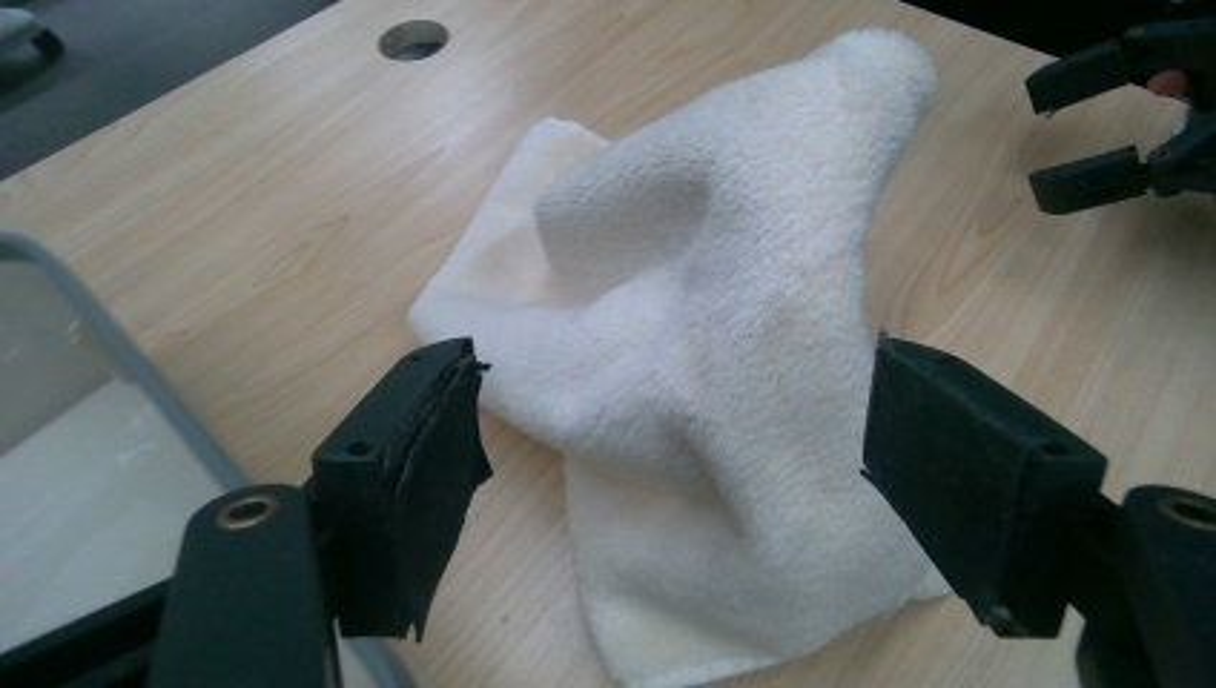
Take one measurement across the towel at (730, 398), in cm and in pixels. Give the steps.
Actual span ≈ 17.7 cm
Opposite edges: (650, 123), (805, 651)
Span in pixels = sqrt((805 - 650)^2 + (651 - 123)^2) = 550 px
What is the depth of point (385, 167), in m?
0.366
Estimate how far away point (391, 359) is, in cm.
29.6
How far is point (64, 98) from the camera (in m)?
1.359
